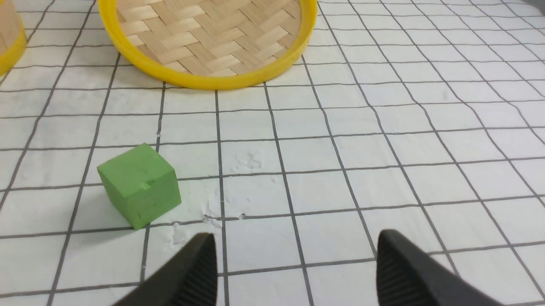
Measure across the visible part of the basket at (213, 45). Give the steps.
True size ≈ 18.2 cm
Edges: (114, 44), (307, 44)
Size in the image = 307 − 114 = 193 px
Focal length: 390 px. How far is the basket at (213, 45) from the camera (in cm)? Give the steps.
Depth = focal length × true size / size in the image = 390 × 18.2 / 193 = 36.8 cm
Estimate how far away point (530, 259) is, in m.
0.26
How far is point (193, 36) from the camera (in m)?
0.39
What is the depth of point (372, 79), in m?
0.40
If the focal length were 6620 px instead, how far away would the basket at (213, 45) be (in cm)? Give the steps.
Depth = focal length × true size / size in the image = 6620 × 18.2 / 193 = 624.3 cm
